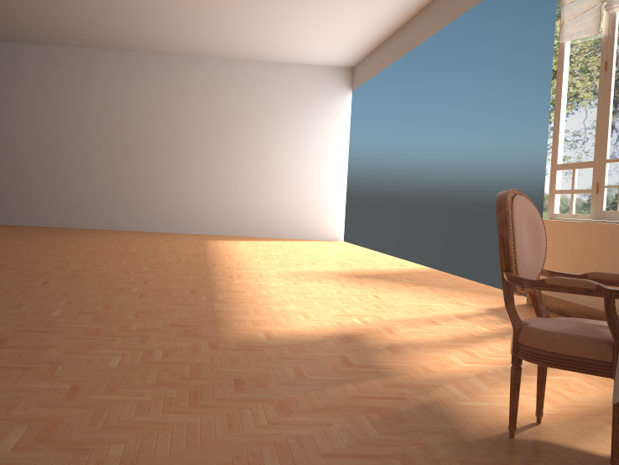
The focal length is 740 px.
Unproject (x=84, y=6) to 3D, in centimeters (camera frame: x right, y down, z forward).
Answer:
(-387, -388, 1256)

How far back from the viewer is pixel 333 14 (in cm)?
1243

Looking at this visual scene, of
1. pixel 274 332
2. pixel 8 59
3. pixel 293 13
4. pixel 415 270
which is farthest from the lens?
pixel 8 59

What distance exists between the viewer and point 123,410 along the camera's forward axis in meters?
2.82

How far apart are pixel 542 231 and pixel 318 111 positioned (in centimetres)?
1431

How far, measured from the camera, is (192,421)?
2.74 meters

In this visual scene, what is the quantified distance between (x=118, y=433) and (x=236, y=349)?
1587mm

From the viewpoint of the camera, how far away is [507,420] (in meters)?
3.06

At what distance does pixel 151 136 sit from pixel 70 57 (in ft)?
8.06

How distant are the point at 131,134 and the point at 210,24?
13.0 ft

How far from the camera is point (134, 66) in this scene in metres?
16.4

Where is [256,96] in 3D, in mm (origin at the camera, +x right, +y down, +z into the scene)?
(-1213, -3075, 16819)

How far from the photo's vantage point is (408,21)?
12659mm

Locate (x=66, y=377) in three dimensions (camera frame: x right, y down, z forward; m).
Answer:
(-1.08, 0.64, 3.27)

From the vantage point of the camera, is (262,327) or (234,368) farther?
(262,327)

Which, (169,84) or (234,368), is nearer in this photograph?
(234,368)

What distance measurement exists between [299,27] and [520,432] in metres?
11.5

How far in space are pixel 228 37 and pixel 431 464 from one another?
13047mm

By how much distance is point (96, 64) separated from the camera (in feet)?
53.4

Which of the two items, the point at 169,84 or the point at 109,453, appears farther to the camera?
the point at 169,84

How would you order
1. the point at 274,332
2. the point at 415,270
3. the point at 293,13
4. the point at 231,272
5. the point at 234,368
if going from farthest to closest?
the point at 293,13, the point at 415,270, the point at 231,272, the point at 274,332, the point at 234,368

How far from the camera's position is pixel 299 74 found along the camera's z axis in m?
16.9

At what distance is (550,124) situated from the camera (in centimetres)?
1299
